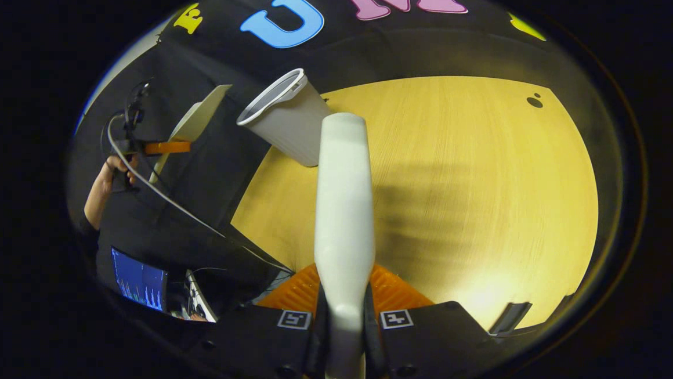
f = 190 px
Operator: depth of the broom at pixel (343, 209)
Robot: Approximately 110 mm.
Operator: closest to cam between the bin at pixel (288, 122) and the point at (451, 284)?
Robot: The point at (451, 284).
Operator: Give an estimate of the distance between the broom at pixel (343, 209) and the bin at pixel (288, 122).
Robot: Approximately 365 mm.
